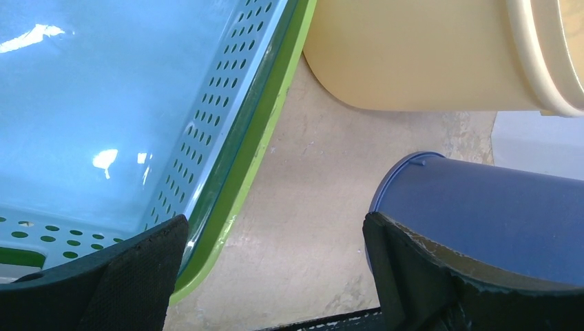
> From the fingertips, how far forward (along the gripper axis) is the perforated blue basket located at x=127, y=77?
~13.0 centimetres
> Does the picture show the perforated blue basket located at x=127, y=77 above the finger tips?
yes
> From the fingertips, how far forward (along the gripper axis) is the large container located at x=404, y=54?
~14.0 centimetres
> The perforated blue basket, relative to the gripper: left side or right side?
left
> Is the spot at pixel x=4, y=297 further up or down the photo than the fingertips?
down
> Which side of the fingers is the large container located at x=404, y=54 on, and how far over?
9.3 centimetres right
